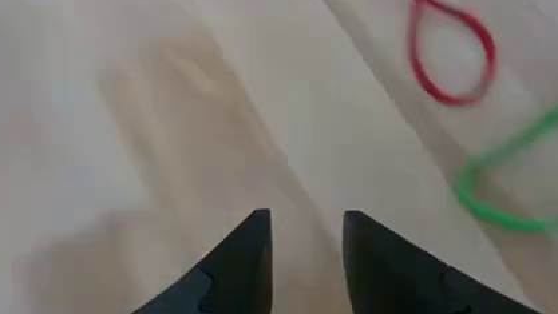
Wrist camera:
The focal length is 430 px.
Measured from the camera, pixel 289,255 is 0.134 metres away.
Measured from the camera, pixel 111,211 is 0.133 metres away.
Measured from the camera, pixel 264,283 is 0.082 metres away.
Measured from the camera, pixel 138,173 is 0.138 metres away.
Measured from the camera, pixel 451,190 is 0.145 metres away.
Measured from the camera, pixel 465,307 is 0.061 metres away.
